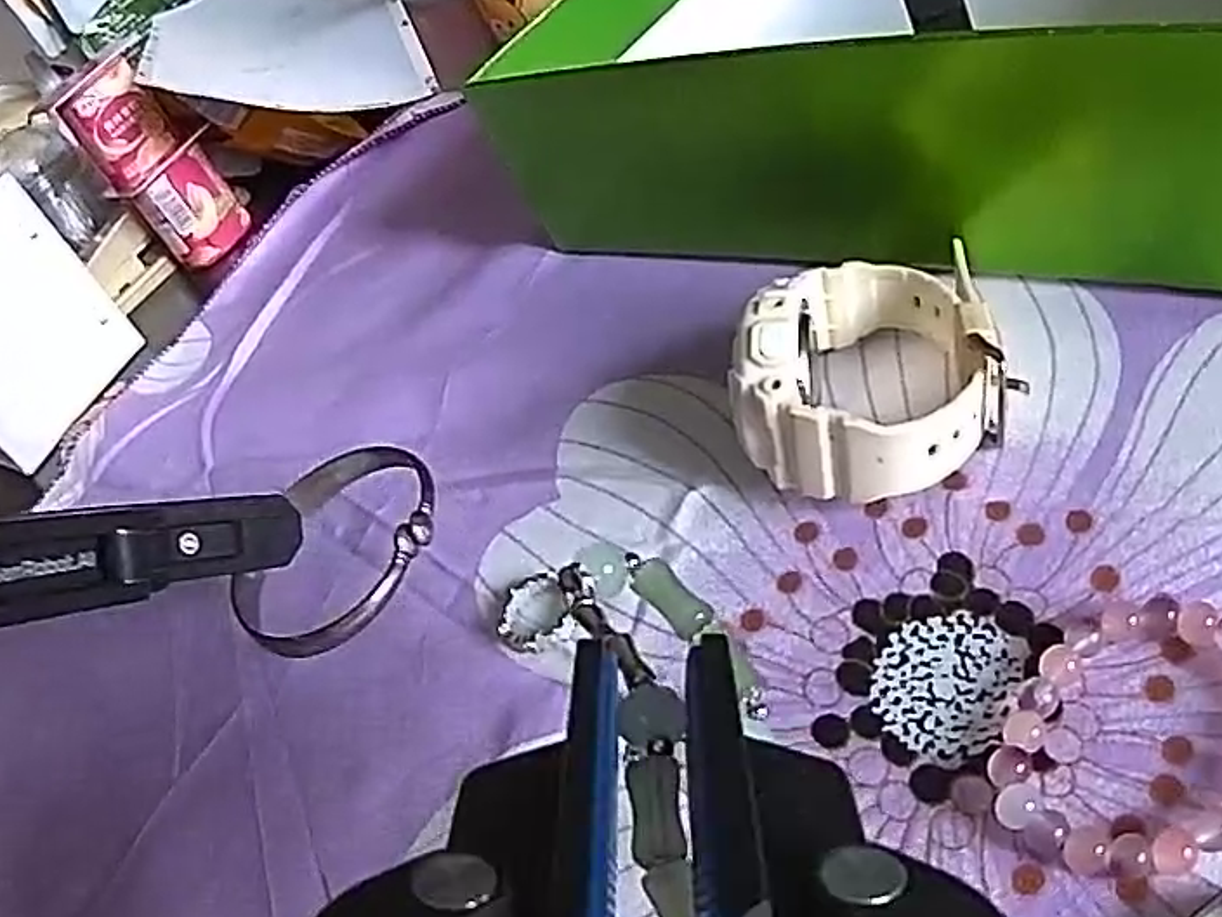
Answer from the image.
(1) Tell me the distance from the viewpoint to the box at (1160, 96). No need to be exact.
Solution: Approximately 21 cm
(2) Is the cream watch's width bigger than 10 cm? Write 1 for yes and 0 for no.
Solution: 0
